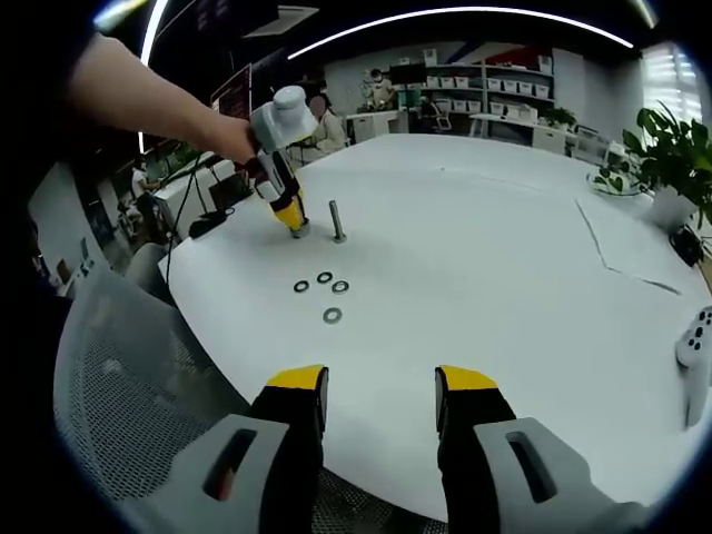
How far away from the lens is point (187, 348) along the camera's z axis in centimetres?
21.2

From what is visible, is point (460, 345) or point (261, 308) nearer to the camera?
point (460, 345)

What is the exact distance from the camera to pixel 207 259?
0.361 m

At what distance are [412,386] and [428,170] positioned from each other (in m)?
0.503

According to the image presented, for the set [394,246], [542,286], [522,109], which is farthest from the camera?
[522,109]

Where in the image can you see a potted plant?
(656, 167)

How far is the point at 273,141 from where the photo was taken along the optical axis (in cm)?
23.7

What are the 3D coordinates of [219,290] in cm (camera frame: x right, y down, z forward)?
(-21.5, 3.6, 28.4)

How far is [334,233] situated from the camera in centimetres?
35.2

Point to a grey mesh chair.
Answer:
(122, 378)

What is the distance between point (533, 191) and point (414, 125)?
13.533ft

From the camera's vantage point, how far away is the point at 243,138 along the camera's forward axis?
0.230m

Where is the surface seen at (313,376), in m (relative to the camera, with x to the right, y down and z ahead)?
(-0.027, 0.053, 0.100)

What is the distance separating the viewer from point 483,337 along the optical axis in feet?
0.600

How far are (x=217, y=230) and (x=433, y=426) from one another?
55.1 centimetres

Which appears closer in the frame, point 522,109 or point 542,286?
point 542,286

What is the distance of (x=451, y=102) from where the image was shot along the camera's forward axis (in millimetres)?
3948

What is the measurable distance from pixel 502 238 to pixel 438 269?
116 mm

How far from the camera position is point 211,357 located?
0.197 metres
